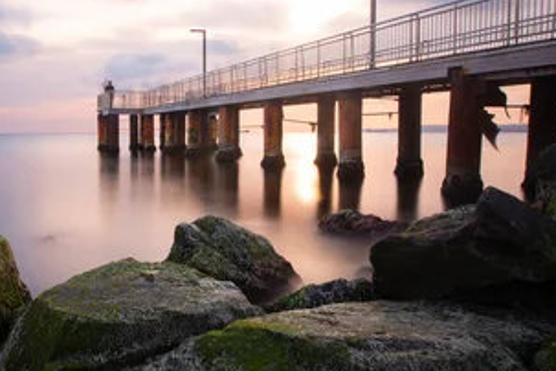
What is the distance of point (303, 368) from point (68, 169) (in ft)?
123

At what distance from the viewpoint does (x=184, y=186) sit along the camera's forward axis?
991 inches

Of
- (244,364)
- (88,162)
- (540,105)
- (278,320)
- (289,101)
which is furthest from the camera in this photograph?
(88,162)

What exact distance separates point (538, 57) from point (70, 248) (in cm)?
1115

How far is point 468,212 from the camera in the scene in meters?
5.53

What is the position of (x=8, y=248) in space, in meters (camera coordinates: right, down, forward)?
(-2.99, 0.71, 6.45)

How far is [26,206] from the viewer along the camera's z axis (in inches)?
805

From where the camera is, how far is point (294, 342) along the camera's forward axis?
3424 mm

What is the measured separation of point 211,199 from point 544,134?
33.3 ft

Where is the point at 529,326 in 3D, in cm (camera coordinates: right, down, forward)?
(168, 95, 442)

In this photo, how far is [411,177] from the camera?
24874 mm

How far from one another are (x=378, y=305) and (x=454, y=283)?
607mm

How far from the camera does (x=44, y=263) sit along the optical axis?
1151 cm

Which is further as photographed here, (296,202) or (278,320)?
(296,202)

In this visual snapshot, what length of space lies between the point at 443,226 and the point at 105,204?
1715cm

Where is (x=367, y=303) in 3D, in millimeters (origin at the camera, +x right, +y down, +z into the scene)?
(669, 905, 4811)

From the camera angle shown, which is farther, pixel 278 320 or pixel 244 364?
pixel 278 320

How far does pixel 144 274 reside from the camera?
4.87 meters

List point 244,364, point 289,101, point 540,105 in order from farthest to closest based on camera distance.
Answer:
point 289,101 → point 540,105 → point 244,364

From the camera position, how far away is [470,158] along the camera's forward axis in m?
17.6

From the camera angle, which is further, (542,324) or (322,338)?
(542,324)

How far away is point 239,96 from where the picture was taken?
31150 millimetres

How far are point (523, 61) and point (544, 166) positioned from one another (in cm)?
279
